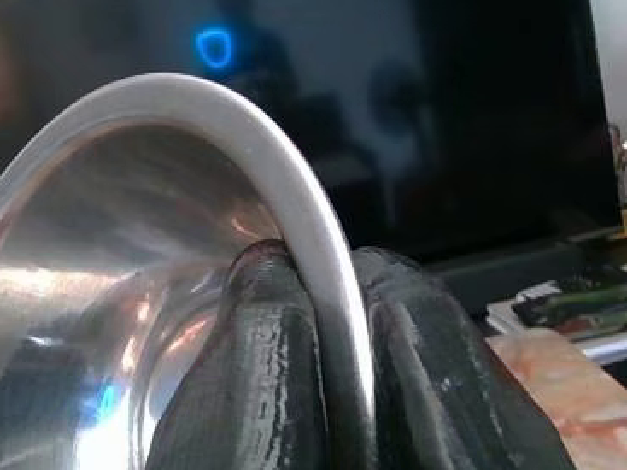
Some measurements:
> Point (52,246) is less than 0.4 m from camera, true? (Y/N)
Y.
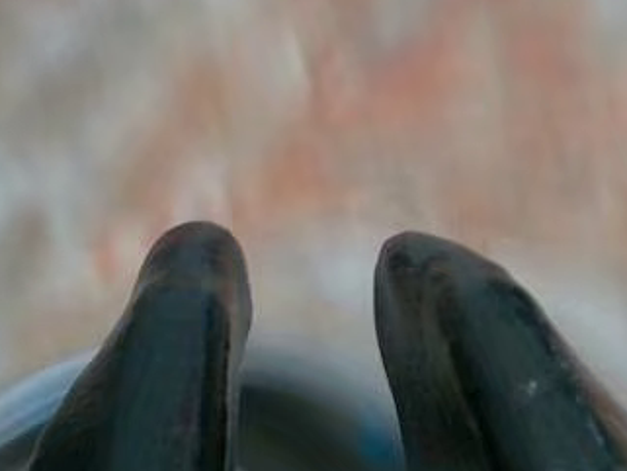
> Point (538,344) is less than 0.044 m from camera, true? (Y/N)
N.
